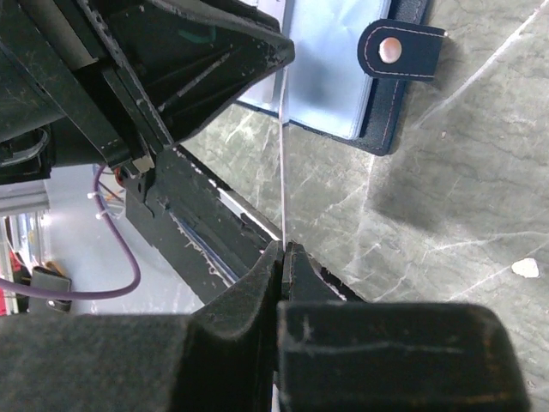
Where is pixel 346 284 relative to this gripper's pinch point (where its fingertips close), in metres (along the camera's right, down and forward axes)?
(0.039, 0.031, 0.078)

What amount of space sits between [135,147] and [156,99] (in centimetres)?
2.3

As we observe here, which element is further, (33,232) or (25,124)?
(33,232)

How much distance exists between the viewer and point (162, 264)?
0.40m

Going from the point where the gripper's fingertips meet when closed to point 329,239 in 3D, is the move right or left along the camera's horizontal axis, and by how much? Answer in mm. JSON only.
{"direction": "right", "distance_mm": 29}

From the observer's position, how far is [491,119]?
0.499 ft

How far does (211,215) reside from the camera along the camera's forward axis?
1.062ft

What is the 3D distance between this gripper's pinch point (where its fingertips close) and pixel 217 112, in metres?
0.08

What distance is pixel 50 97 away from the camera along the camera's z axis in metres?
0.14

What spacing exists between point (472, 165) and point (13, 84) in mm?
182

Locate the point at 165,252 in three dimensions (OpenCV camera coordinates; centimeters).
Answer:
(-11.1, 4.8, 38.9)

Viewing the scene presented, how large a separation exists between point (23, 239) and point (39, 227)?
177mm

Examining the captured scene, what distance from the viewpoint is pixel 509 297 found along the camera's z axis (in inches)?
6.29

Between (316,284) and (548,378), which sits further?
(548,378)

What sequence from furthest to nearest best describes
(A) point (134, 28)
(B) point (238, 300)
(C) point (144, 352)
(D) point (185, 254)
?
1. (D) point (185, 254)
2. (A) point (134, 28)
3. (B) point (238, 300)
4. (C) point (144, 352)

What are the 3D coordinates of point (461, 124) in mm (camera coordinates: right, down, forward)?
(85, -37, 162)

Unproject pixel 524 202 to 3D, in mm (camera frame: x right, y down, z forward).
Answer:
(105, -1, 148)

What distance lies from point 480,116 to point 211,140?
206 mm

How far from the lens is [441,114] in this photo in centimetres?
16.7

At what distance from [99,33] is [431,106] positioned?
0.14m

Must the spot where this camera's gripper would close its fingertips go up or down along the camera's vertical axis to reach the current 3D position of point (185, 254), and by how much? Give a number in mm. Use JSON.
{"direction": "down", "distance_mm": 27}

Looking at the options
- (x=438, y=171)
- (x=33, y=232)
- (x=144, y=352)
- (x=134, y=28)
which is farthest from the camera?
(x=33, y=232)

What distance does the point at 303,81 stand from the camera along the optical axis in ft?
0.69

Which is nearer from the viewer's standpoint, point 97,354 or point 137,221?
point 97,354

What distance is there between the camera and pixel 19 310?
1261 millimetres

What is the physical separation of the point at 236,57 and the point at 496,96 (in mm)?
115

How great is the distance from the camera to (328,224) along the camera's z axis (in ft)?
0.76
